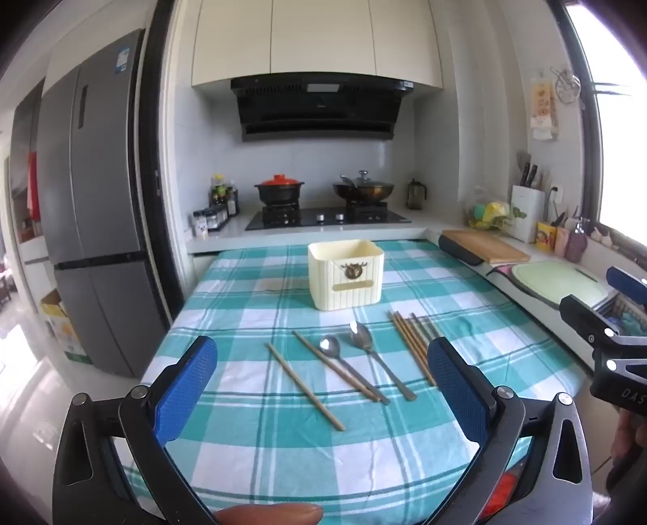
how far is the red-lidded pot at [279, 187] from the cream utensil holder at [346, 275] in real life -> 73.1 centimetres.
Find the difference in distance from the camera, the red-lidded pot at [279, 187] versus the cream utensil holder at [346, 275]. -> 57.1 centimetres.
distance camera the wooden cutting board at [485, 246] -> 71.6 centimetres.
I'd like the distance from the camera to the wok at [364, 187]. -> 108.8 centimetres.
distance from camera to the stove at [327, 218]? -> 116.2 centimetres.
depth from camera for the teal-and-white checked tablecloth at [464, 282] -> 65.6 centimetres.
